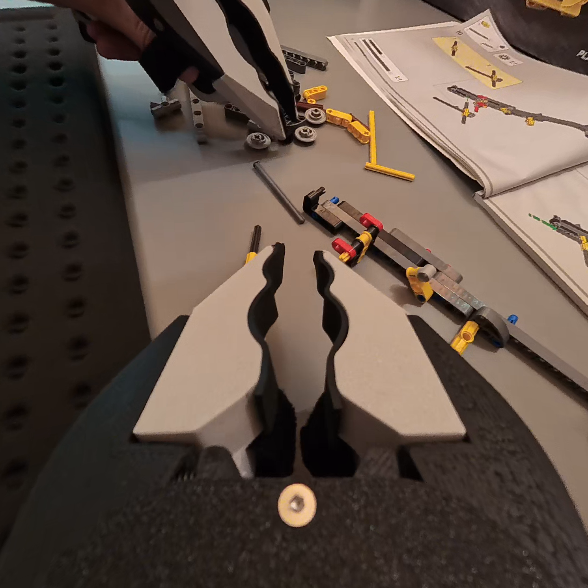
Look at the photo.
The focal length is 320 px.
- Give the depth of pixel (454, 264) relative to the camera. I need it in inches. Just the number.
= 8.3
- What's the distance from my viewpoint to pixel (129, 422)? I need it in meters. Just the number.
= 0.068
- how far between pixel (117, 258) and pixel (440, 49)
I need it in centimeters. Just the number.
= 40.9
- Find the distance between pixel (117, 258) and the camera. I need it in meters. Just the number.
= 0.177
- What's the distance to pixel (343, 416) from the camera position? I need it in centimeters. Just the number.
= 7.0
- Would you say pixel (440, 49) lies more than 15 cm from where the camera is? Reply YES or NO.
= YES.
